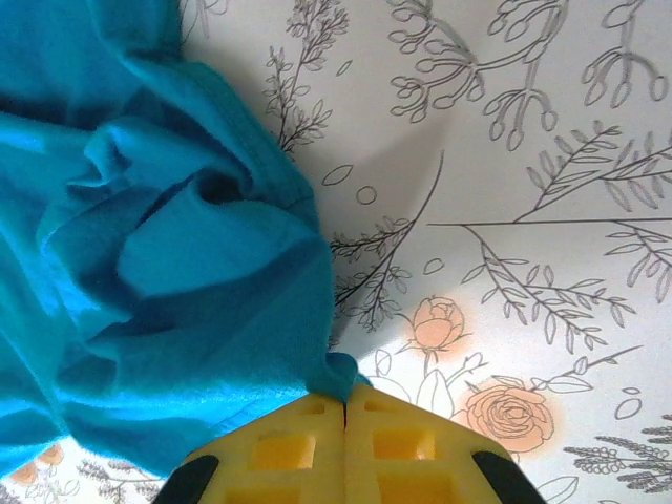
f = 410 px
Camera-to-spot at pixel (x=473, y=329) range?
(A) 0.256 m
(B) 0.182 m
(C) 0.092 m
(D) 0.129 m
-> (D) 0.129 m
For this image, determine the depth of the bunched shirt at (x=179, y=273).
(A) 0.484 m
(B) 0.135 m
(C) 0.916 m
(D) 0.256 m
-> (B) 0.135 m
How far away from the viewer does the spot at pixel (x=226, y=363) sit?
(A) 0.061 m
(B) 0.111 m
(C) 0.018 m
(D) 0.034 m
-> (B) 0.111 m
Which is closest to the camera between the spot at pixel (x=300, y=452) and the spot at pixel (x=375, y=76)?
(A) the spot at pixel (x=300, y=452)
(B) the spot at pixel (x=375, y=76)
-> (A) the spot at pixel (x=300, y=452)
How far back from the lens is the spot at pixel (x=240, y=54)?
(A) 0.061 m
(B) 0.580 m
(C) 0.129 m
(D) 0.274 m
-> (C) 0.129 m
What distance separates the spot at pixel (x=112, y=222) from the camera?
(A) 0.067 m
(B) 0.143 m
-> (B) 0.143 m
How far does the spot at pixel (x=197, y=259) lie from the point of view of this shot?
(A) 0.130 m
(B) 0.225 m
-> (A) 0.130 m
